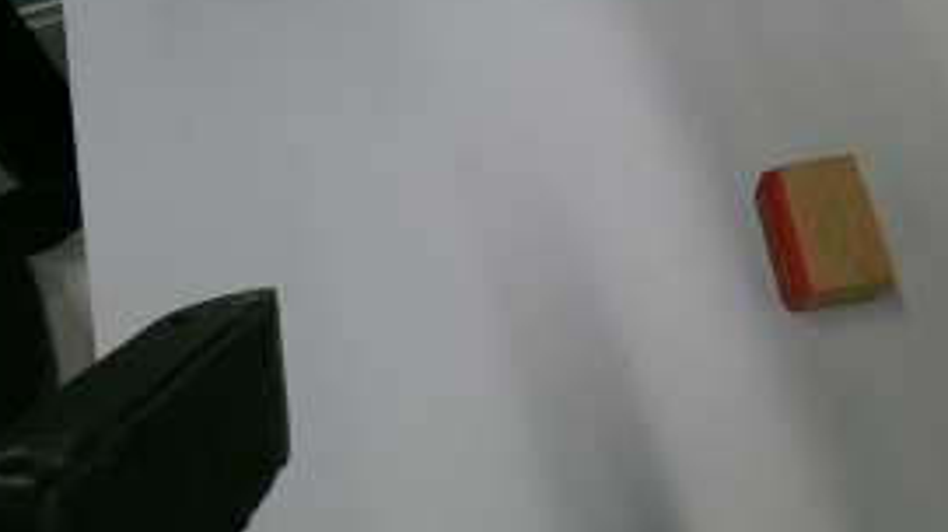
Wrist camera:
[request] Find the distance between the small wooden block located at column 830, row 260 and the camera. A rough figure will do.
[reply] 7 inches
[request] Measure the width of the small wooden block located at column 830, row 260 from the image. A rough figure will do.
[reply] 1 inch
